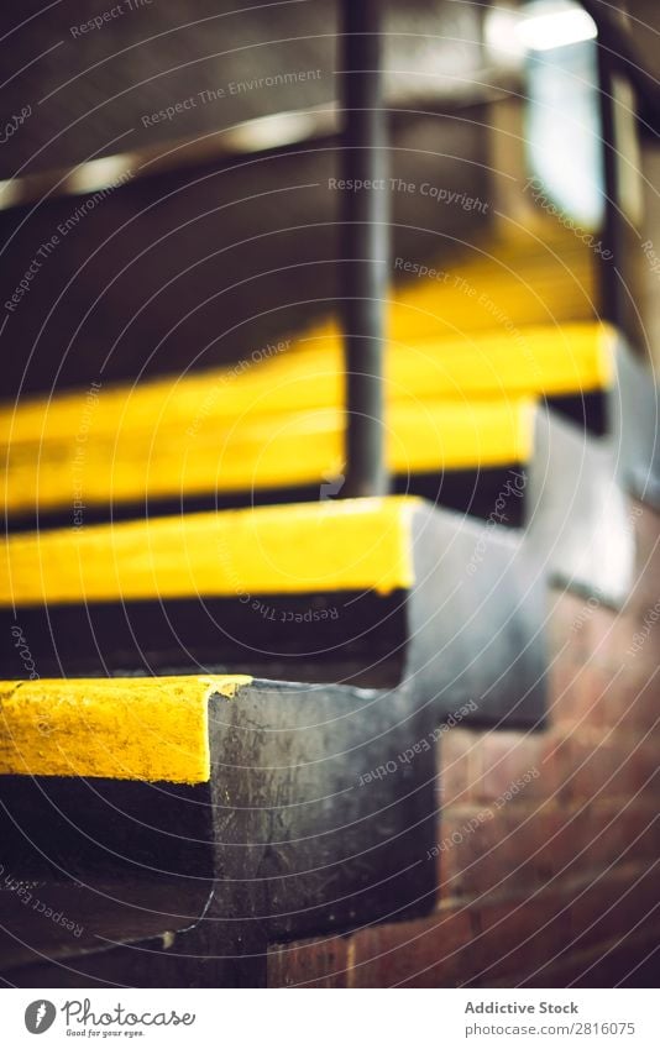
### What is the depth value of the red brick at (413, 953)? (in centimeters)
227

